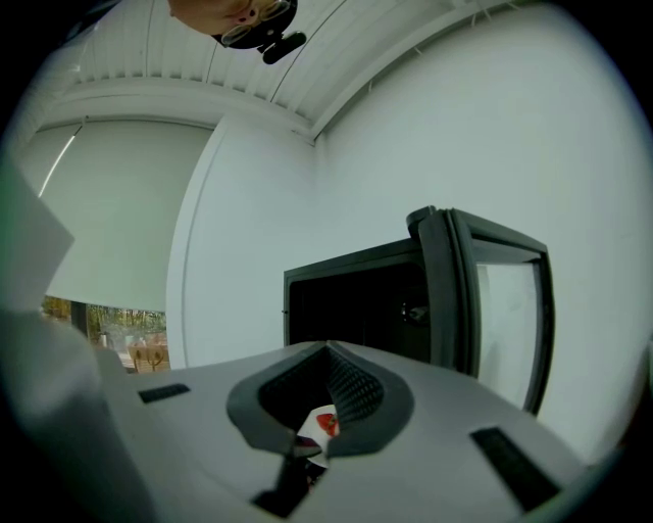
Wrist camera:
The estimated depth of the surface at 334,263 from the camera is 28.2 cm.
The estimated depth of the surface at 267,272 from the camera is 98.1 cm.
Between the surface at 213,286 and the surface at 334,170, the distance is 128.1 cm.
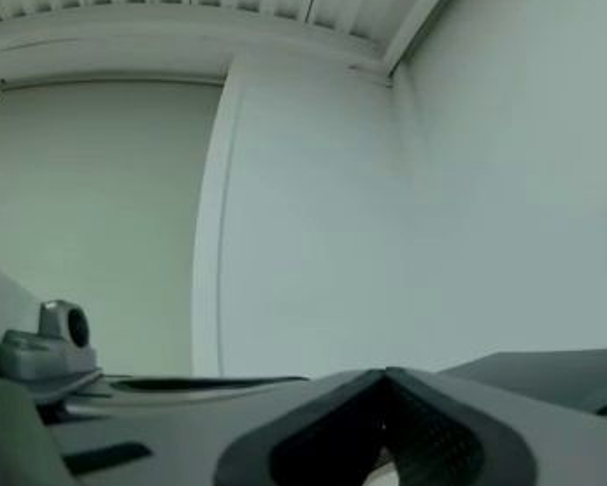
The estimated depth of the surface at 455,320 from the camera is 94.4 cm.
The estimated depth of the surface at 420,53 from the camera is 127.6 cm.
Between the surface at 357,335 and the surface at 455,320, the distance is 41.7 cm.
